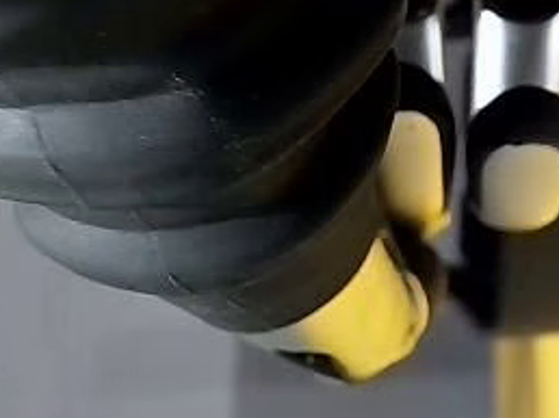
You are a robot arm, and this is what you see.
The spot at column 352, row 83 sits 6.3 cm from the camera.
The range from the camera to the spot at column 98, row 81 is 5.3 cm.
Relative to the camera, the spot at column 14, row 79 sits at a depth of 5.4 cm.
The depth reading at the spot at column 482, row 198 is 12.1 cm.
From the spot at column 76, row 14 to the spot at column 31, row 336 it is 72.6 cm.
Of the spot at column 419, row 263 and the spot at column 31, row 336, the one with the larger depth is the spot at column 31, row 336.
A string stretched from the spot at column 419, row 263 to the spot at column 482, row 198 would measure 1.8 cm.
